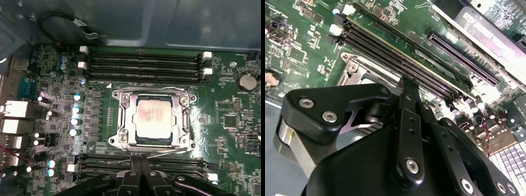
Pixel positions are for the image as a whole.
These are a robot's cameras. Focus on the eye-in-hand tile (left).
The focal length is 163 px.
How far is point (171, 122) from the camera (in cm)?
18.6
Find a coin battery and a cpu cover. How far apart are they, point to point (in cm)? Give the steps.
Coin battery: pixel (247, 81), depth ≈ 19.4 cm
Cpu cover: pixel (123, 118), depth ≈ 18.8 cm
Gap across the image ≈ 15.6 cm
Depth gap = 19.4 − 18.8 = 0.6 cm
Straight-line distance = √(gap across the image² + depth gap²) = √(15.6² + 0.6²) = 15.6 cm
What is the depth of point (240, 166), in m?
0.18
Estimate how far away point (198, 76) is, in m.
0.19
